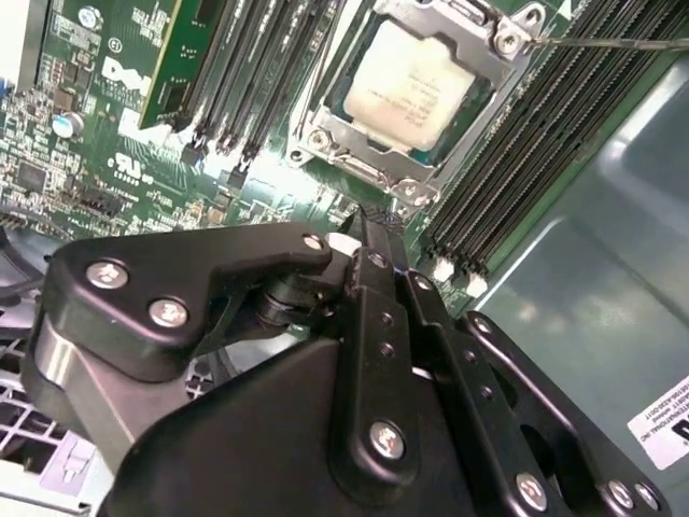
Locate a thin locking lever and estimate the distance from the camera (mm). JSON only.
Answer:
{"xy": [614, 42], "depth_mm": 168}

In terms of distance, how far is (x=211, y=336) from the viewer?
9.3cm

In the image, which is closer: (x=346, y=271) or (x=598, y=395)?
(x=346, y=271)

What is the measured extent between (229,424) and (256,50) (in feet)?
0.491

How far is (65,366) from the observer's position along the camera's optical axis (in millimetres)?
69

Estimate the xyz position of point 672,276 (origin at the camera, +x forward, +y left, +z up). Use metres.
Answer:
(0.141, -0.111, -0.007)

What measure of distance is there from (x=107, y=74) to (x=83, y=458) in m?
0.172

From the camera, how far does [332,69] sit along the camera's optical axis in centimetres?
16.9

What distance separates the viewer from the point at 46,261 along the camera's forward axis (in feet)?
0.762

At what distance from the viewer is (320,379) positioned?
7.7 centimetres

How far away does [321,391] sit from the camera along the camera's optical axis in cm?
7.4

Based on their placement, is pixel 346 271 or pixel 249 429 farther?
pixel 346 271

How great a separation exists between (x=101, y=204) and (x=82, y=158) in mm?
22

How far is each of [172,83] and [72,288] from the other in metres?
0.113

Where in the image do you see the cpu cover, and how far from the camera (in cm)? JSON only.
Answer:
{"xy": [370, 166], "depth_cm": 18.9}

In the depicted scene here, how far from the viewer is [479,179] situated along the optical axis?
197mm

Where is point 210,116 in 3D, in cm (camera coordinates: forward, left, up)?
(17.8, 5.5, 5.8)

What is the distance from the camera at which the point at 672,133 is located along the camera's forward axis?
167 mm

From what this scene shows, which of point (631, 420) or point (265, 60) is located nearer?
point (631, 420)
